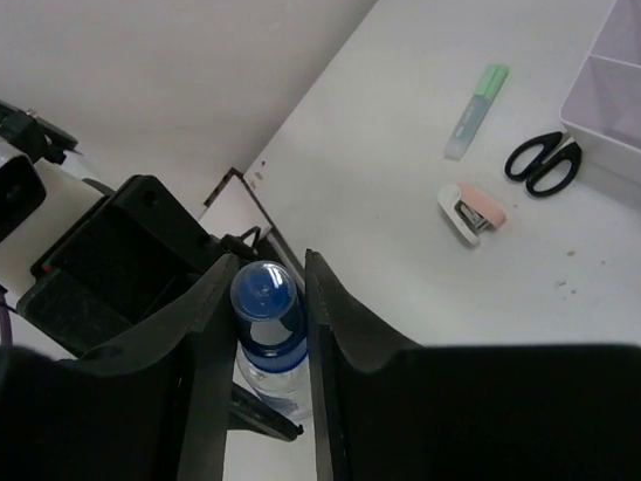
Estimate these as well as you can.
Relative to the scissors, does the blue-capped glue bottle at 268,306 belong to the foreground or the background of the shot?
Answer: the foreground
Which should a helper touch first if told to work through the objects from left to right in this photo, the scissors or the blue-capped glue bottle at 268,306?
Answer: the blue-capped glue bottle
If the scissors were slid straight up to the top edge of the photo, would it still be in the right half?
Answer: yes
Sliding a ruler held flat across the picture from its top edge downward, which of the blue-capped glue bottle at 268,306 or the scissors does the ruler reach first?
Answer: the scissors
If the arm drove the camera straight at either of the scissors or the blue-capped glue bottle at 268,306 at the same speed, which would leave less time to stop before impact?
Answer: the blue-capped glue bottle
